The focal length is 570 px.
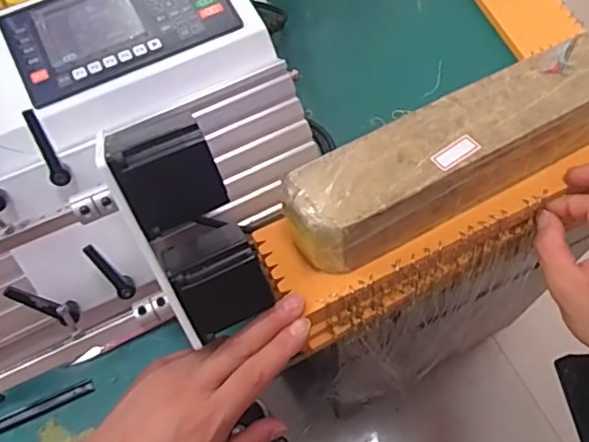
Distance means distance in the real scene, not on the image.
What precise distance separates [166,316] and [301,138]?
19.0cm

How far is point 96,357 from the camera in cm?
49.5

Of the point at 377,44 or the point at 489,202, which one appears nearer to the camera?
the point at 489,202

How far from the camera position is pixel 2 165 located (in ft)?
1.44

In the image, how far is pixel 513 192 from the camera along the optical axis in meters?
0.43

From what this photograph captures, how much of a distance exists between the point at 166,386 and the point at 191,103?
0.21 meters

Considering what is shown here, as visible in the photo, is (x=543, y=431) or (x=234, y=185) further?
(x=543, y=431)

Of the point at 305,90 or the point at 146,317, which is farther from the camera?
the point at 305,90

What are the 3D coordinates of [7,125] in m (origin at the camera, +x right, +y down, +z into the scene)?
(-0.212, -0.071, 0.440)

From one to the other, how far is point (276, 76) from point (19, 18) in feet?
0.67

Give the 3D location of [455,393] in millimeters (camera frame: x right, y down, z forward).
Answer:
(333, 355, 1136)

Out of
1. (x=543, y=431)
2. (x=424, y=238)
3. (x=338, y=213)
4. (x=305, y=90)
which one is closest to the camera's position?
(x=338, y=213)

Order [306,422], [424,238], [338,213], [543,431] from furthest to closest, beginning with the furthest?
[306,422] → [543,431] → [424,238] → [338,213]

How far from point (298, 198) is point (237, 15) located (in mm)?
184

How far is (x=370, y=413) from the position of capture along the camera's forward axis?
3.747 ft

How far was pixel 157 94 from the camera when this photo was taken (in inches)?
17.97

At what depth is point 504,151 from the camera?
1.259ft

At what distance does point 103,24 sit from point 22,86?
0.08 metres

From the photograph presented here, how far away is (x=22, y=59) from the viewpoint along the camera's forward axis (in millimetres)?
451

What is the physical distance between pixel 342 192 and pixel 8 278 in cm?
27.0

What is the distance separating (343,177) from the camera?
37.8 centimetres

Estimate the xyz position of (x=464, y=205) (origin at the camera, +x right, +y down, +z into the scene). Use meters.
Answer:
(0.128, -0.012, 0.416)

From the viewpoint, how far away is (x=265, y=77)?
0.46 m
